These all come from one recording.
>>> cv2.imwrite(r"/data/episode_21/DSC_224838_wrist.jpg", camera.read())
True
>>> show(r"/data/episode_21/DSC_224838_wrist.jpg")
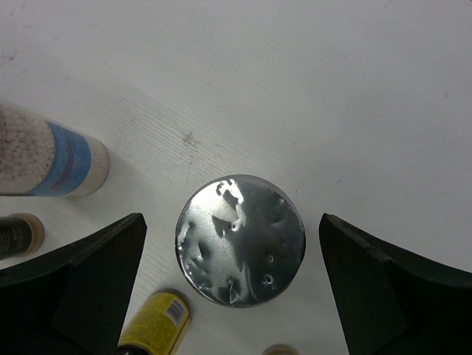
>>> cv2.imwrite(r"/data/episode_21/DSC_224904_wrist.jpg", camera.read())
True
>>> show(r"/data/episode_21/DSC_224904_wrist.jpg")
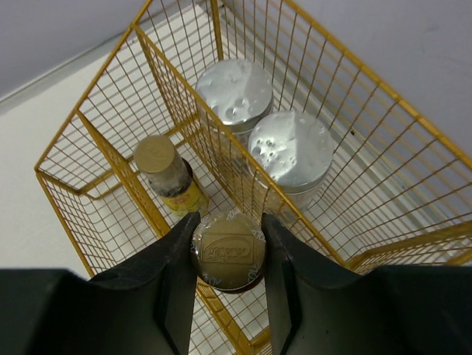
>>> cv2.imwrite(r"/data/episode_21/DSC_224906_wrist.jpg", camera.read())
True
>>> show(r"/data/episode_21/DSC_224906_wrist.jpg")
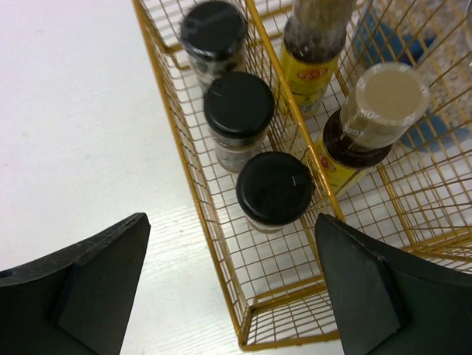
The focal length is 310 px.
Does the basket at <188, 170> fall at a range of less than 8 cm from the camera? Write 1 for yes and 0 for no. 0
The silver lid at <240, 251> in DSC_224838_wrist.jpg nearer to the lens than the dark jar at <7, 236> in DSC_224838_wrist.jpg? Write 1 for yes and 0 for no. 1
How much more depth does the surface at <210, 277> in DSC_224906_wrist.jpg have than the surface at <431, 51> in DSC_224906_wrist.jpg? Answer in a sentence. The surface at <210, 277> in DSC_224906_wrist.jpg is 14 cm farther back.
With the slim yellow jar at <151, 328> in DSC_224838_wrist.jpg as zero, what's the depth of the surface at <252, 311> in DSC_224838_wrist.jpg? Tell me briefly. Something like 7 cm.
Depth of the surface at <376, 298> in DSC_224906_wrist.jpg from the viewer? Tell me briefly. Approximately 9 cm.
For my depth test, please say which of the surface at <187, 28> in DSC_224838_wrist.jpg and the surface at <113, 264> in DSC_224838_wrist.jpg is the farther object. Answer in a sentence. The surface at <187, 28> in DSC_224838_wrist.jpg is the more distant one.
